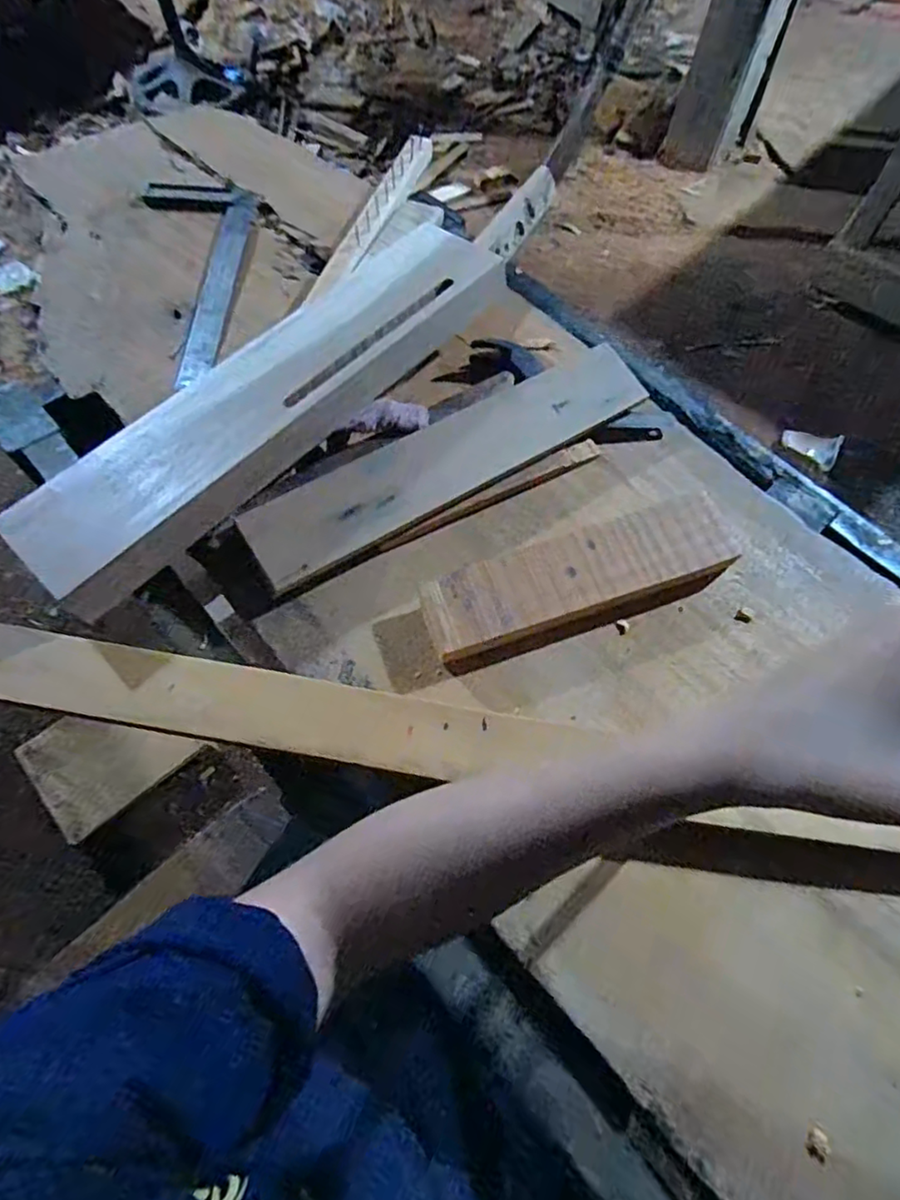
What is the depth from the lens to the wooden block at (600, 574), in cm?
47.6
